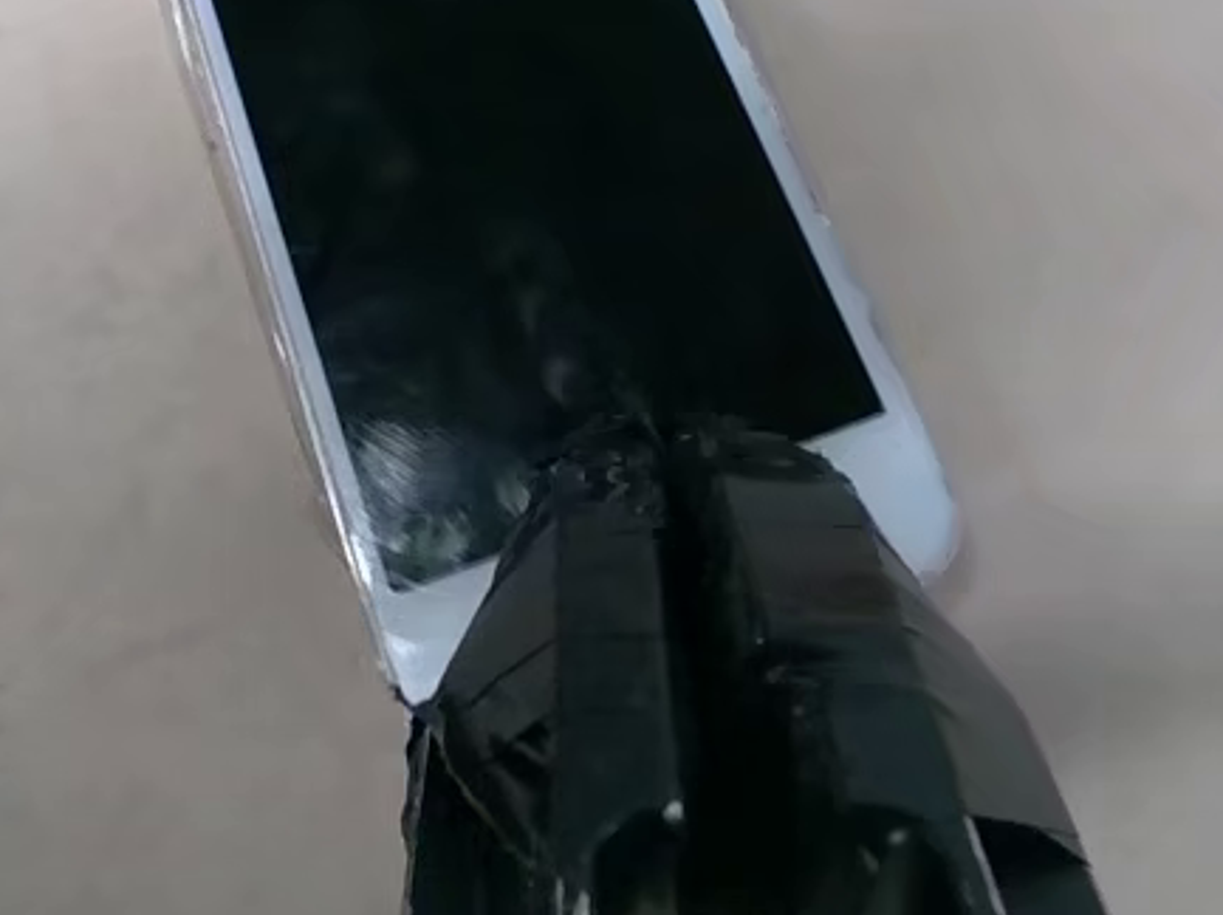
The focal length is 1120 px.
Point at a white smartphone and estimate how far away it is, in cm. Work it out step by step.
Position in the image: (521, 199)
Edges: (256, 275), (770, 94)
Size in the image = √((770 − 256)² + (275 − 94)²) = 545 px
Real size ≈ 6.0 cm
Depth = focal length × real size / size in the image = 1120 × 6.0 / 545 = 12.3 cm
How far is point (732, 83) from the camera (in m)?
0.124
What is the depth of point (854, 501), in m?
0.078
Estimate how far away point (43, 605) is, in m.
0.118
